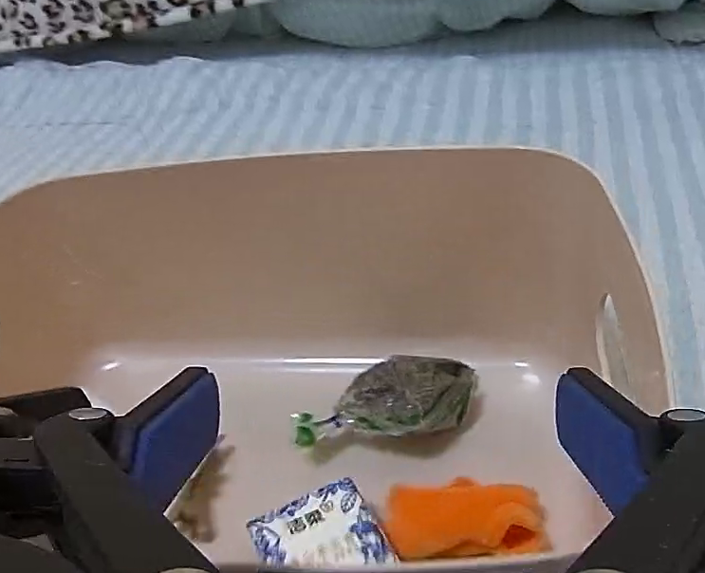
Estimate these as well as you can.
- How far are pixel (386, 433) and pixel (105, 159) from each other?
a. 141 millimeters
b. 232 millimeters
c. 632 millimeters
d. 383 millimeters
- d
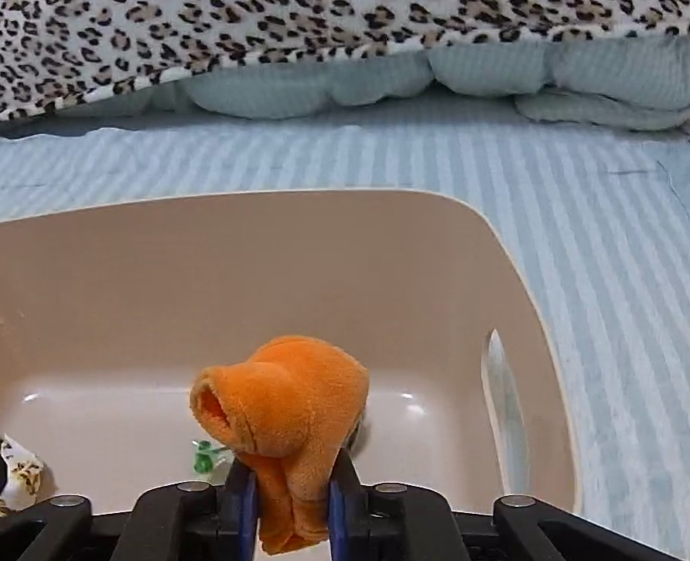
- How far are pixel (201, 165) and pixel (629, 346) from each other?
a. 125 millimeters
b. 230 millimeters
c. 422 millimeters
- c
